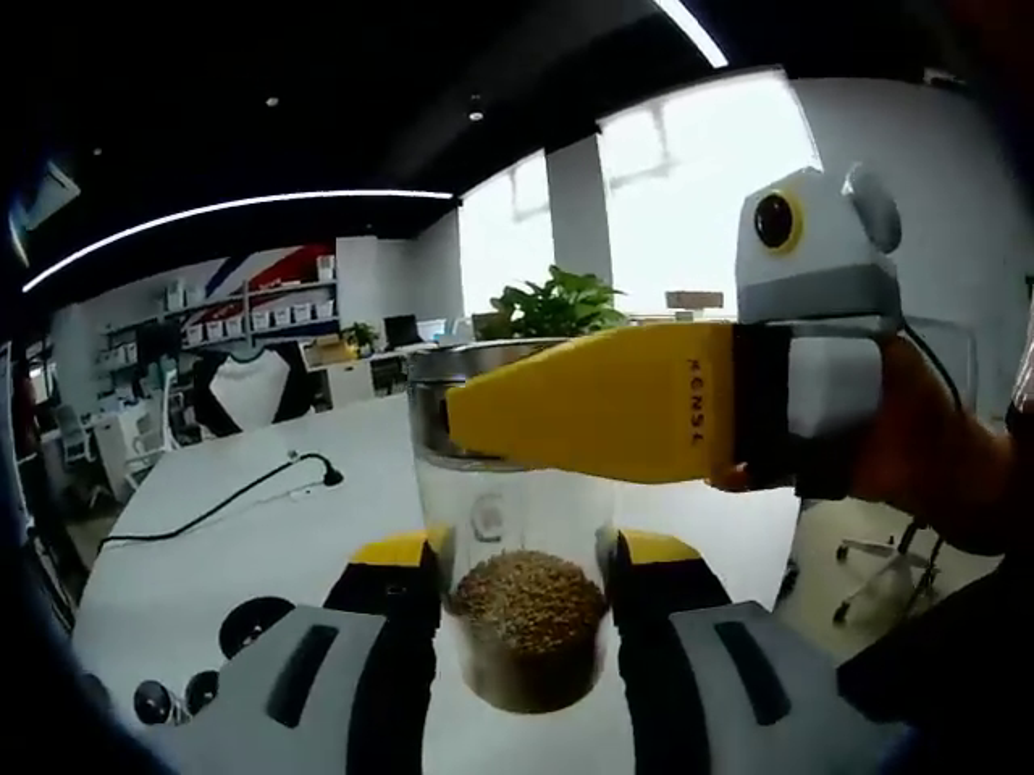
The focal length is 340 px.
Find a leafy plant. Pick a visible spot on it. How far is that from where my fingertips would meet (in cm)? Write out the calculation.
Where the fingertips would meet: at (521, 515), depth ≈ 12.4 cm
Leafy plant: at (572, 305), depth ≈ 86.6 cm
Ahead = object depth - fingertip depth = 86.6 - 12.4 = 74.2 cm
Right of the fingertips ≈ 12.0 cm
Down from the fingertips ≈ -25.5 cm
Straight-line distance = √(ahead² + right² + down²) = √(74.2² + 12.0² + (-25.5)²) = 79.4 cm
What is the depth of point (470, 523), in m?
0.077
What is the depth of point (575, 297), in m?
0.909
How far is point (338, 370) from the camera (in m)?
2.530
